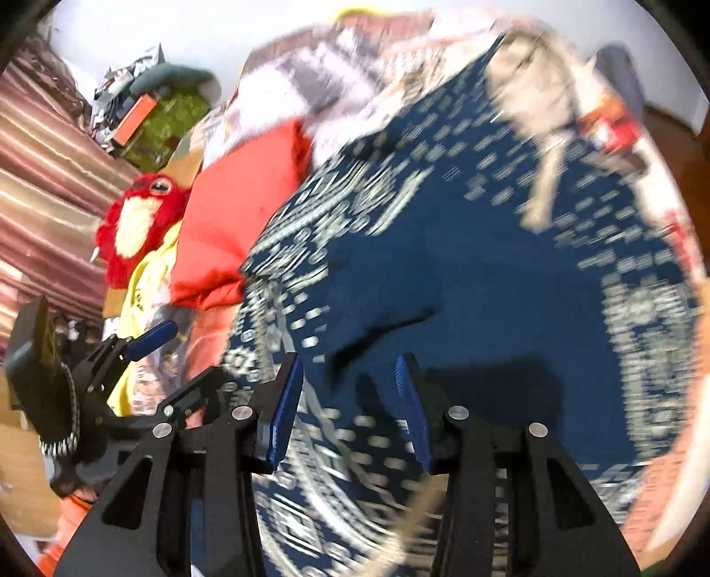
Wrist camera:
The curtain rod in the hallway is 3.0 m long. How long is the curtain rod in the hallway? 3.0 m
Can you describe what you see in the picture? A dark blue garment with a white pattern is spread out in front of black gripper jaws, with other fabrics, a red folded cloth and a red stuffed toy around it.
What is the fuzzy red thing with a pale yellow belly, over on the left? A stuffed toy
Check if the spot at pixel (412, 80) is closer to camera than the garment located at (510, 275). No.
